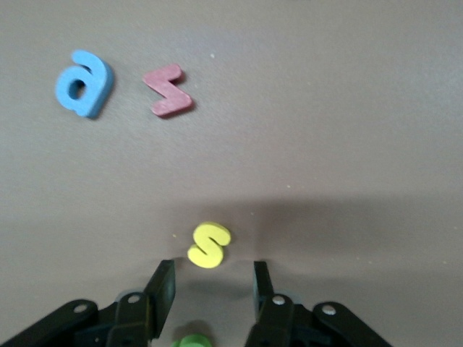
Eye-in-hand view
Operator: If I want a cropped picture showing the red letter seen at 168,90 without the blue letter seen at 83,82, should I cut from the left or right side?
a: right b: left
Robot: b: left
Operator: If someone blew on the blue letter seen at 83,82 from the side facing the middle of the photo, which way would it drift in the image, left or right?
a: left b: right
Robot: a: left
